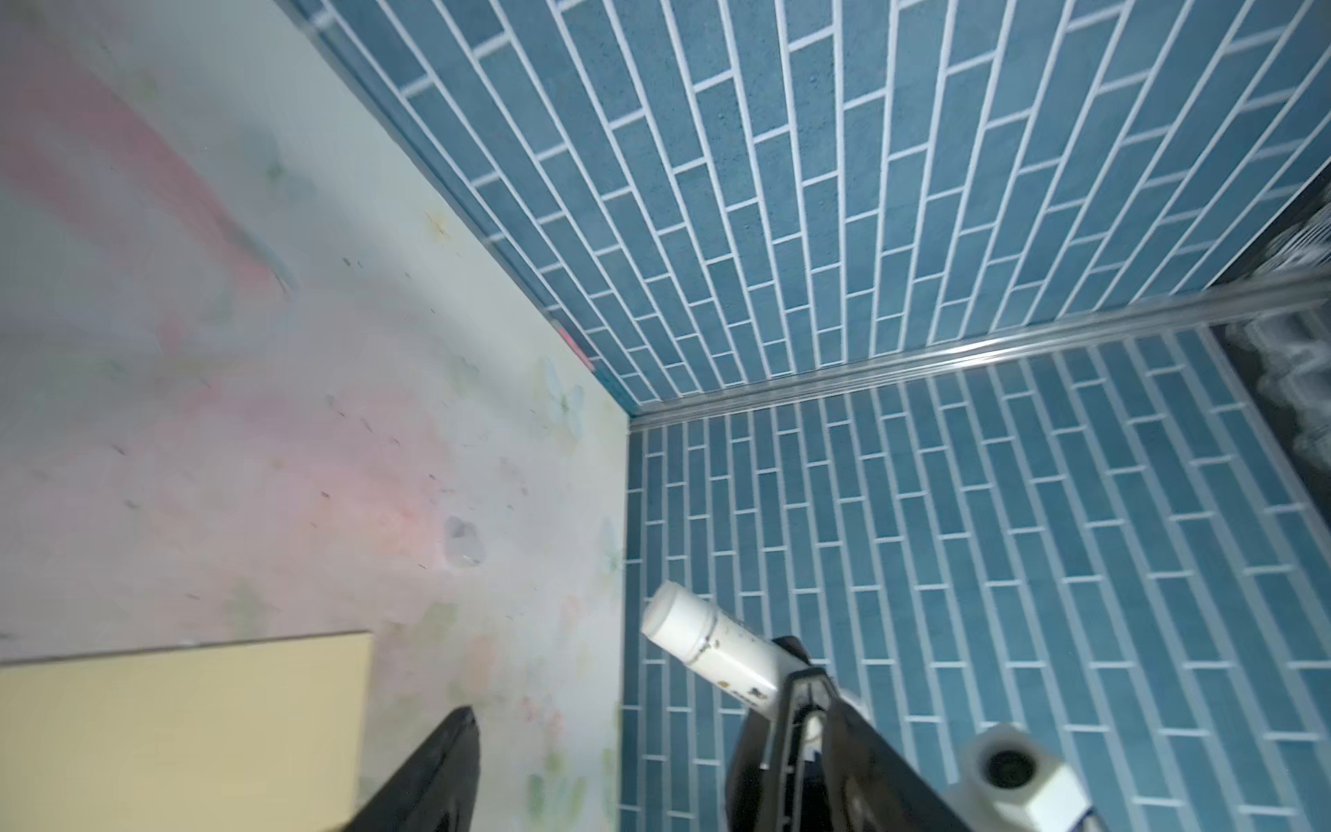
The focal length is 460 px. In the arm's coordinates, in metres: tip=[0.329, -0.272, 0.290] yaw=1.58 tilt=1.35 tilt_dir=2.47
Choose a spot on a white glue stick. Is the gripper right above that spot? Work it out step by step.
White glue stick: at (732, 656)
Going straight down, the gripper lands: left of the picture
Error right in the picture: about 0.091 m
Error up in the picture: about 0.013 m
Picture right, in the arm's axes = (cos(yaw), sin(yaw)) = (cos(1.58), sin(1.58)) = (-0.009, 1.000)
Picture up, in the arm's axes = (-sin(yaw), cos(yaw)) = (-1.000, -0.009)
Move = error right * picture right + error up * picture up = 0.091 * (-0.009, 1.000) + 0.013 * (-1.000, -0.009) = (-0.014, 0.091) m
New position = tip + move = (0.329, -0.272) + (-0.014, 0.091) = (0.315, -0.181) m
Length of the move = sqrt((-0.014)^2 + 0.091^2) = 0.092 m
Lined up (within 0.02 m)? 0.092 >= 0.02, so no
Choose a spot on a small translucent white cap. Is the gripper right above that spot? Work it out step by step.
Small translucent white cap: at (681, 616)
Going straight down, the gripper lands: left of the picture
Error right in the picture: about 0.079 m
Error up in the picture: about 0.026 m
Picture right, in the arm's axes = (cos(yaw), sin(yaw)) = (cos(1.58), sin(1.58)) = (-0.009, 1.000)
Picture up, in the arm's axes = (-sin(yaw), cos(yaw)) = (-1.000, -0.009)
Move = error right * picture right + error up * picture up = 0.079 * (-0.009, 1.000) + 0.026 * (-1.000, -0.009) = (-0.027, 0.079) m
New position = tip + move = (0.329, -0.272) + (-0.027, 0.079) = (0.302, -0.193) m
Length of the move = sqrt((-0.027)^2 + 0.079^2) = 0.083 m
Lined up (within 0.02 m)? 0.083 >= 0.02, so no
